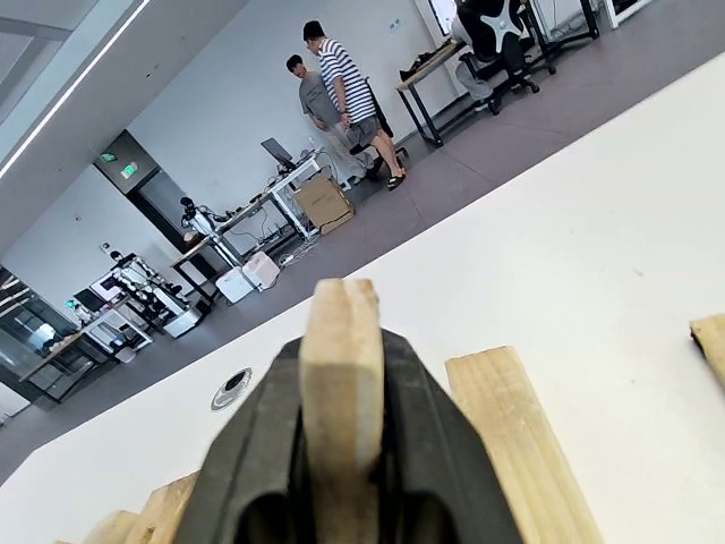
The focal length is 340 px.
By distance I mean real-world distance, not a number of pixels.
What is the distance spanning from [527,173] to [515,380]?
0.851ft

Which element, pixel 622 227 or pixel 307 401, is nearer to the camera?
pixel 307 401

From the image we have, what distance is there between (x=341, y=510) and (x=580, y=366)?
0.507 feet

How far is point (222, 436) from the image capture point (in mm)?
59

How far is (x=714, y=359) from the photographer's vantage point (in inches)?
5.24

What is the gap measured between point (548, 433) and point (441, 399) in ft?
0.326

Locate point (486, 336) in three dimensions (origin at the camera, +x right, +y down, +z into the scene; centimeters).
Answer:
(8.1, 2.5, 21.9)

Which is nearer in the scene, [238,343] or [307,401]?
[307,401]

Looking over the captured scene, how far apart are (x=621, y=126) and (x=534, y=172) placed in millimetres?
75

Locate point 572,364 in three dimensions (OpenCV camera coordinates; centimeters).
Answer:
(10.7, 3.3, 17.2)

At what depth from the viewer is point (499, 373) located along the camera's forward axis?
0.532 ft

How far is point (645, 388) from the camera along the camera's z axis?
14.6cm

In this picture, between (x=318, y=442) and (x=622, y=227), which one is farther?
(x=622, y=227)

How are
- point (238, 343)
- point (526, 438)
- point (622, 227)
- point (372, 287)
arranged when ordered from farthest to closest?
point (238, 343), point (622, 227), point (526, 438), point (372, 287)

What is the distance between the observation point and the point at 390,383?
2.58 inches

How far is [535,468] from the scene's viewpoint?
0.424 ft

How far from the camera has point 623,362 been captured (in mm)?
159

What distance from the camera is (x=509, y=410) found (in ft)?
0.481

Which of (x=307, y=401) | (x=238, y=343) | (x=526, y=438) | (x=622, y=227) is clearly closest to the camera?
(x=307, y=401)

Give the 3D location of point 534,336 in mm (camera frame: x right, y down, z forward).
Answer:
(101, 22, 198)

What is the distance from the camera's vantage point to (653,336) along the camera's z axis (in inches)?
6.32

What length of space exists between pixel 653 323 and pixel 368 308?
168 millimetres

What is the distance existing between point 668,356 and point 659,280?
0.048 meters
